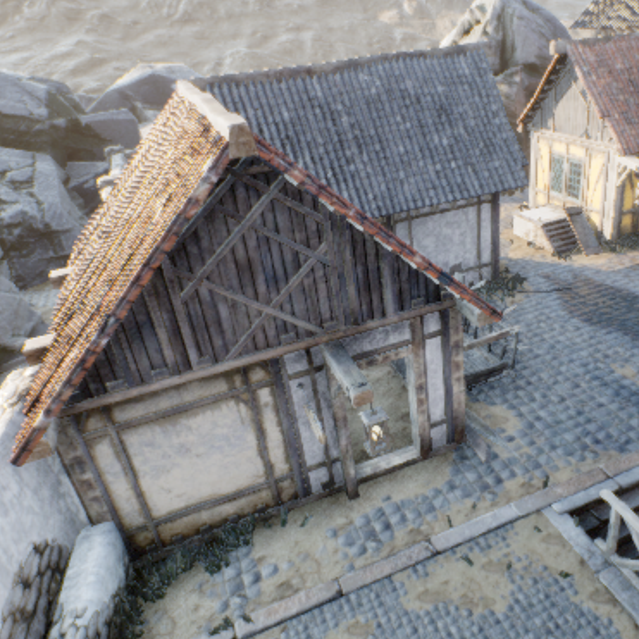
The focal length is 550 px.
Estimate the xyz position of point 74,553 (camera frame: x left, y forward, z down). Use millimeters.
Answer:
(3150, 7870, 3079)

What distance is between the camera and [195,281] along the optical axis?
681cm

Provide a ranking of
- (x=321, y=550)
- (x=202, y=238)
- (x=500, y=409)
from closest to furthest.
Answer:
(x=202, y=238), (x=321, y=550), (x=500, y=409)

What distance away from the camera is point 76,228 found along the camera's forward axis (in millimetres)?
20939

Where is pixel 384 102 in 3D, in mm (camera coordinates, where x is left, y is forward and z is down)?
(-1621, 12964, -5200)

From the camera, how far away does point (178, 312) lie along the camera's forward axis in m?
6.92

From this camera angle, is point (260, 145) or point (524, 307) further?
point (524, 307)

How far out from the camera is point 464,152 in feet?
42.3

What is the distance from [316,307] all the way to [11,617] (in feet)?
15.5

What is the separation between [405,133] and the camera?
1282 cm

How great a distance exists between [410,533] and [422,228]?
25.7 feet

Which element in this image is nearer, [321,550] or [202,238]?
[202,238]

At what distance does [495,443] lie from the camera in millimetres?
9557

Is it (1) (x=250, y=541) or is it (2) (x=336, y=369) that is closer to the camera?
(2) (x=336, y=369)

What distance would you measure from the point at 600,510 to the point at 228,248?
6.76 m

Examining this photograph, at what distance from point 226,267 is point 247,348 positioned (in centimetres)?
116

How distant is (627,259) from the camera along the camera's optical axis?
15.1 meters

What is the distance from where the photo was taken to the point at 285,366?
7957 mm

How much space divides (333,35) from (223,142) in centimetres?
6524

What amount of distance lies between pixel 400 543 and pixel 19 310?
1212 cm

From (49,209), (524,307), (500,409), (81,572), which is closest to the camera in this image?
(81,572)

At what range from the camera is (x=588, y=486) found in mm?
8267

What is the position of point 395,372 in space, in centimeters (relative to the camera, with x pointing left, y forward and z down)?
(-171, 1195, 115)
